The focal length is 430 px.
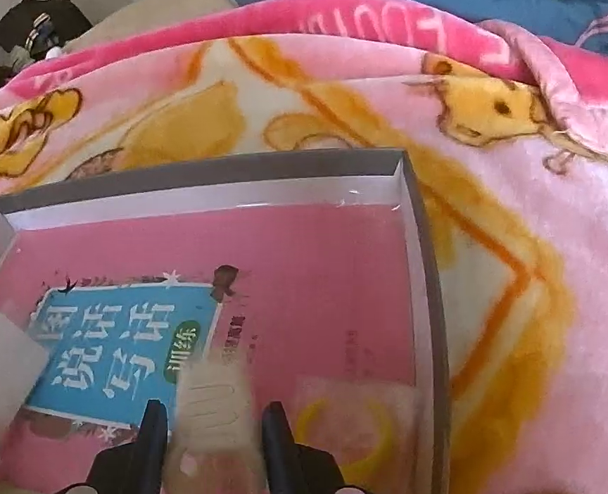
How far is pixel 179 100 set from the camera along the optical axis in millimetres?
410

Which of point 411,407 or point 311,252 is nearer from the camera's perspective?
point 411,407

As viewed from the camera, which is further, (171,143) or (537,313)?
(171,143)

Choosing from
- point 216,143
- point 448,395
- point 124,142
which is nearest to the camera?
point 448,395

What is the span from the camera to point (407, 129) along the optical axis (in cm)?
30.8

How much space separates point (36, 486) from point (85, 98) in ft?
1.495

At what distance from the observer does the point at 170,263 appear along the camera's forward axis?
0.243 metres

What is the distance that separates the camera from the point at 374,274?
0.220 m

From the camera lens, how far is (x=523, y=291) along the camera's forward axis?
0.198 meters

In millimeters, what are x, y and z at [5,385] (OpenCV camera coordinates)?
(-148, 67, 170)

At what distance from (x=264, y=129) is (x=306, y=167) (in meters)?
0.106

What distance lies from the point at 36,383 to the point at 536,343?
254 mm

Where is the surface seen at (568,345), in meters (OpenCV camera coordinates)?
(0.127, 0.039, 0.173)

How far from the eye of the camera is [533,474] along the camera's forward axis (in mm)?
138

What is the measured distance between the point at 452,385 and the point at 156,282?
164 millimetres

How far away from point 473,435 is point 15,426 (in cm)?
22.2

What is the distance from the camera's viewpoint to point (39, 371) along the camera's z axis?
0.626 ft

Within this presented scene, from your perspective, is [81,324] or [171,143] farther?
[171,143]

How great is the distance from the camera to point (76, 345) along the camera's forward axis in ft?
0.670

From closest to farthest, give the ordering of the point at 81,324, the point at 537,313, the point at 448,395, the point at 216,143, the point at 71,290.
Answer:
1. the point at 448,395
2. the point at 537,313
3. the point at 81,324
4. the point at 71,290
5. the point at 216,143

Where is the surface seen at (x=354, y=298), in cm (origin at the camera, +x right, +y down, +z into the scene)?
(2.5, 2.5, 21.0)

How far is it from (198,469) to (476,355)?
13.5 centimetres

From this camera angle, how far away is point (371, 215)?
0.250 metres
